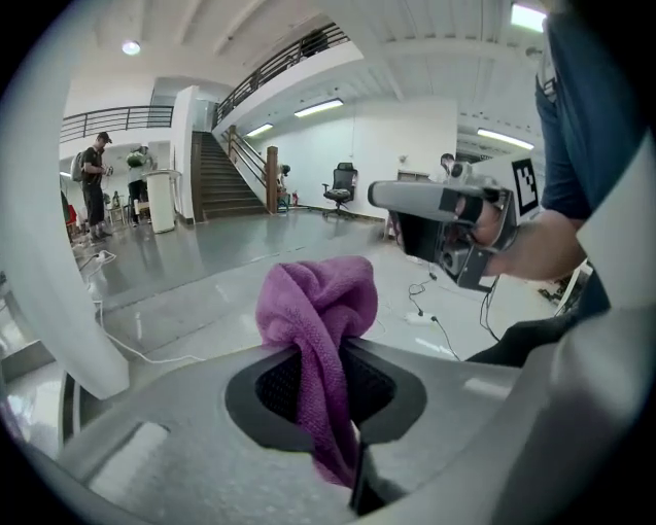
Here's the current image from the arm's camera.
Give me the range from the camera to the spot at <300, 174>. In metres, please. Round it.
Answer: 3.71 metres
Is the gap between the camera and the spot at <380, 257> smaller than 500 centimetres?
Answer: Yes
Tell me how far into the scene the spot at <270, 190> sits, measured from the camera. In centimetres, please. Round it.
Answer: 279 centimetres
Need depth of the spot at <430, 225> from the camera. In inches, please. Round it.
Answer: 6 inches
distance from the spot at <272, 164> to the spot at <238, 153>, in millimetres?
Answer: 1626 millimetres
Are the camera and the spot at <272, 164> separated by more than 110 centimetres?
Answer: Yes
